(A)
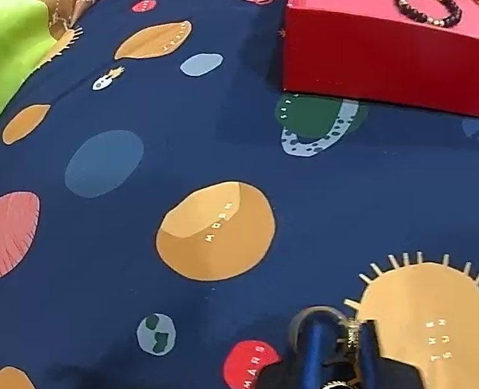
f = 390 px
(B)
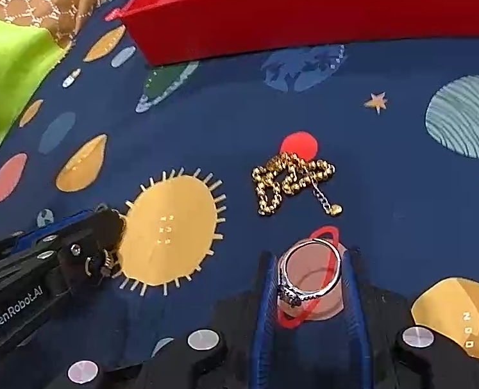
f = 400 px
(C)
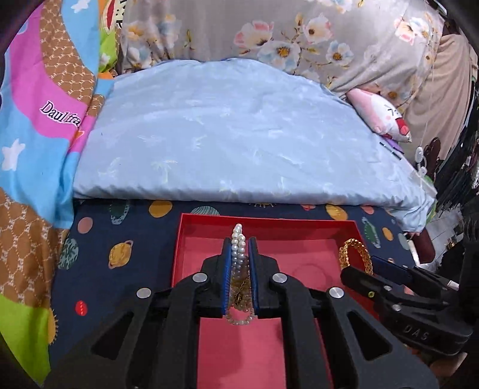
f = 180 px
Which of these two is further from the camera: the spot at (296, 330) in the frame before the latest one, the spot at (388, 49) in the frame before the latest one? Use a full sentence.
Of the spot at (296, 330) in the frame before the latest one and the spot at (388, 49) in the frame before the latest one, the more distant from the viewpoint is the spot at (388, 49) in the frame before the latest one.

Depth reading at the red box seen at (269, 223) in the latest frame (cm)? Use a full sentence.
The depth of the red box seen at (269, 223) in the latest frame is 21.6 centimeters.

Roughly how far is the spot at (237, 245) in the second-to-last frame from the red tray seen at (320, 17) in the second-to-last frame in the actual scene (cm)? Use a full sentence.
A straight line from the spot at (237, 245) in the second-to-last frame to the red tray seen at (320, 17) in the second-to-last frame would be 13.0 centimeters long.

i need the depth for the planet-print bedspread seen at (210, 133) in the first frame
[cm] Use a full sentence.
The z-distance from the camera to the planet-print bedspread seen at (210, 133) in the first frame is 18.6 centimeters.

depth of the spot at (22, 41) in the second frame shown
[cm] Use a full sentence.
The spot at (22, 41) in the second frame shown appears at a camera distance of 36.6 centimeters.

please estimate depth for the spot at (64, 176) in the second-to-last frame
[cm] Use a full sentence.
Seen from the camera, the spot at (64, 176) in the second-to-last frame lies at a depth of 25.8 centimeters.

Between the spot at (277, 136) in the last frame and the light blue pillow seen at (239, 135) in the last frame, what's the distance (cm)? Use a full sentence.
From the spot at (277, 136) in the last frame to the light blue pillow seen at (239, 135) in the last frame it is 8.5 centimeters.

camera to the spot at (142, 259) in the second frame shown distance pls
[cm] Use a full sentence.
The spot at (142, 259) in the second frame shown sits 19.5 centimeters from the camera.

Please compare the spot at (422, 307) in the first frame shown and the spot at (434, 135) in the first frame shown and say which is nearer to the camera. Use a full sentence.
In the comparison between the spot at (422, 307) in the first frame shown and the spot at (434, 135) in the first frame shown, the closer to the camera is the spot at (422, 307) in the first frame shown.

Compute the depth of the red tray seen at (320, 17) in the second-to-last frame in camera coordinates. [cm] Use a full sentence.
Seen from the camera, the red tray seen at (320, 17) in the second-to-last frame lies at a depth of 20.0 centimeters.

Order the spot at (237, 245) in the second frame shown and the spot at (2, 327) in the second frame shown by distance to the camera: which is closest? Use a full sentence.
In the depth comparison of the spot at (237, 245) in the second frame shown and the spot at (2, 327) in the second frame shown, the closer one is the spot at (2, 327) in the second frame shown.

